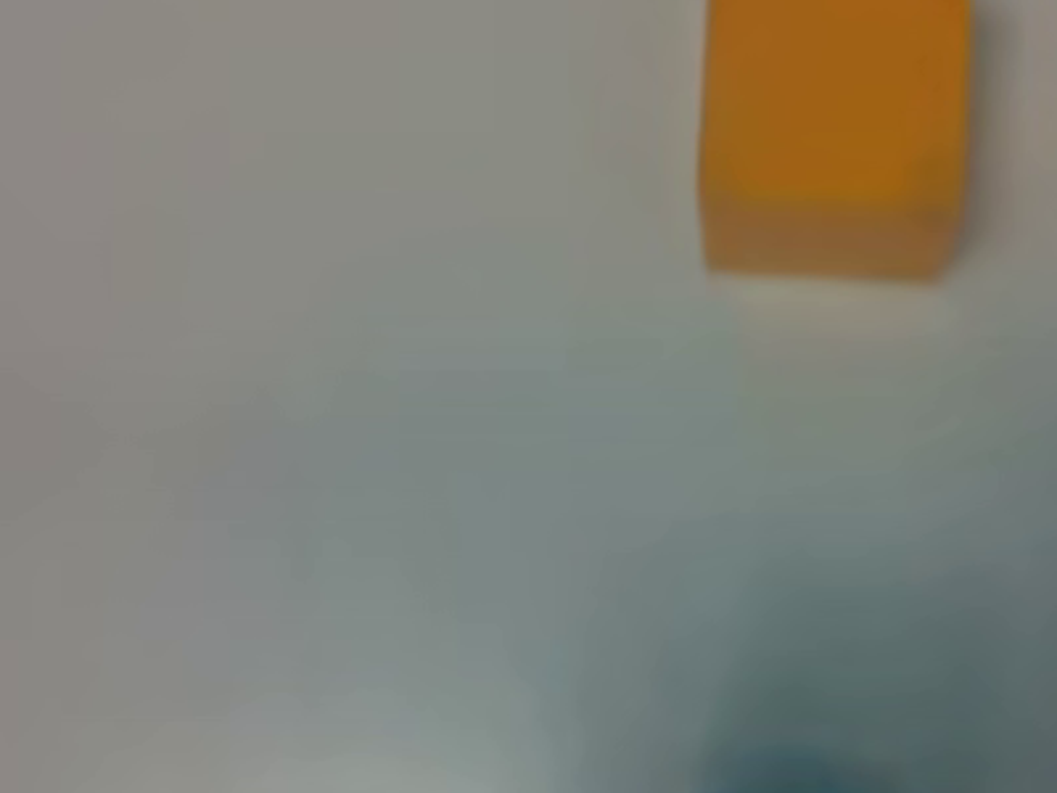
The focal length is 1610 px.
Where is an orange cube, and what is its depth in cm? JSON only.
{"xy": [836, 109], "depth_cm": 24.3}
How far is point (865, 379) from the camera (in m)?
0.276
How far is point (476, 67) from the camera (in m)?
0.283
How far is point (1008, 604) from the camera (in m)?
0.272
